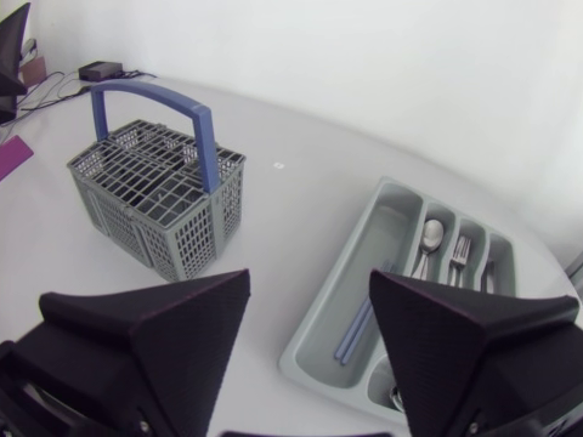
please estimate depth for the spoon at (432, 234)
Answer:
41.9 centimeters.
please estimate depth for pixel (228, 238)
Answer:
36.9 centimeters.
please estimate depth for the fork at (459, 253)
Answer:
40.8 centimeters.
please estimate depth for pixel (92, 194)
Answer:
27.8 centimeters.
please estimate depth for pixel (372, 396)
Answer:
25.1 centimeters.
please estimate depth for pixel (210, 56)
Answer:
73.9 centimeters.
